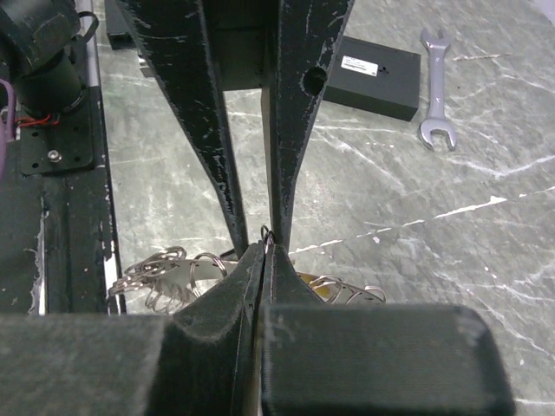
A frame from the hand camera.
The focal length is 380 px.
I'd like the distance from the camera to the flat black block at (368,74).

Roughly 472 mm

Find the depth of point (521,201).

Roughly 439 mm

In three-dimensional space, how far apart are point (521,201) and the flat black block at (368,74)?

Roughly 241 mm

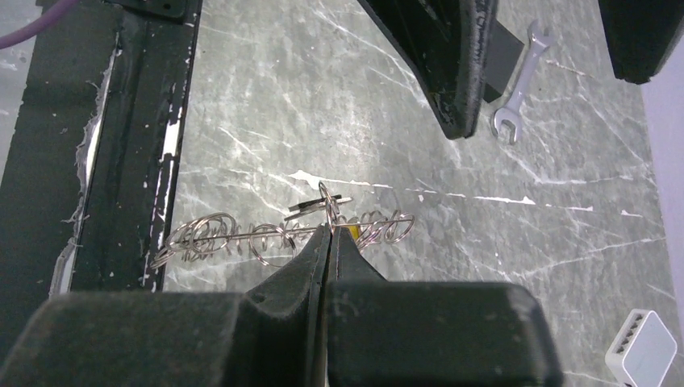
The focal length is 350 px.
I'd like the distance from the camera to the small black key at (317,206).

Roughly 353 mm

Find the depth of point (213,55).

Roughly 349 mm

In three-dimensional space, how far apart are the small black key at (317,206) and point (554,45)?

Roughly 468 mm

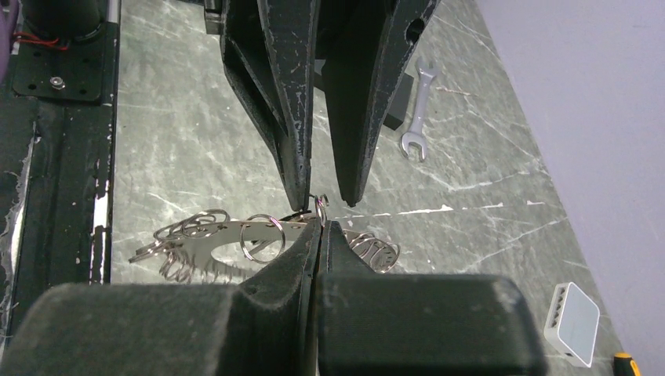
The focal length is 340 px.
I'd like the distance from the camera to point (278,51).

Roughly 113 mm

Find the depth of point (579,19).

Roughly 606 mm

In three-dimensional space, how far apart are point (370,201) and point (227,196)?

Roughly 183 mm

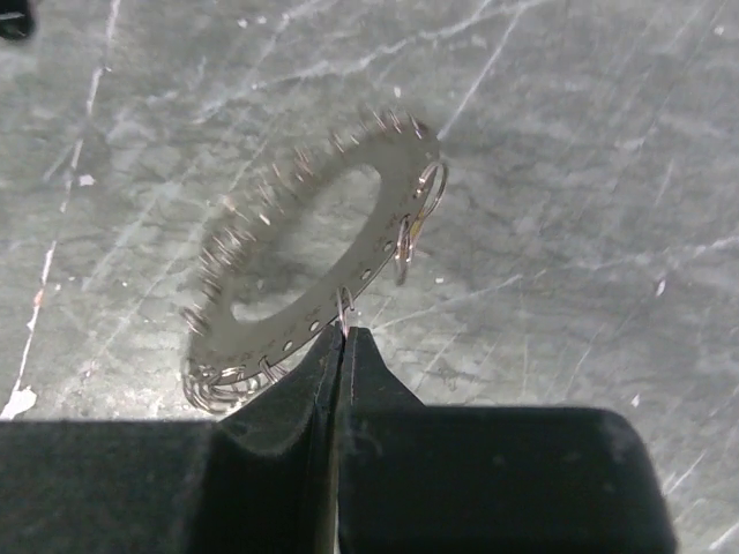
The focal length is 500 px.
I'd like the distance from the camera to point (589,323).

Roughly 286 mm

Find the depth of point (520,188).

Roughly 283 mm

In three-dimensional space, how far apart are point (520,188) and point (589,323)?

Roughly 87 mm

